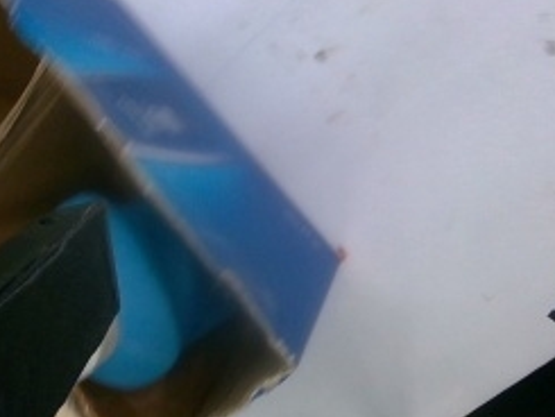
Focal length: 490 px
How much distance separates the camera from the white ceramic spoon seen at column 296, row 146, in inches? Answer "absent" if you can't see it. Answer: absent
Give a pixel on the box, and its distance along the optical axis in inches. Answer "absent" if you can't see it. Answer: column 184, row 193, 8.2 inches
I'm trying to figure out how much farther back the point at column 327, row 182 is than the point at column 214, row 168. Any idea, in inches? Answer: Roughly 3.1 inches.
